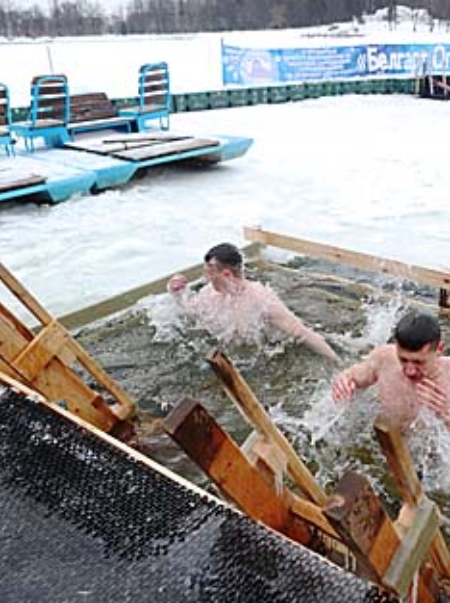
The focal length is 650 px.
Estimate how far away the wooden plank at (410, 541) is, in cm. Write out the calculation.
Edge pixels: (432, 500), (396, 593)
Real span ≈ 21.8 cm
Span in the image = √((432 - 396)² + (593 - 500)²) = 100 px
Distance = focal length · real span / span in the image = 650 · 21.8 / 100 = 141.7 cm
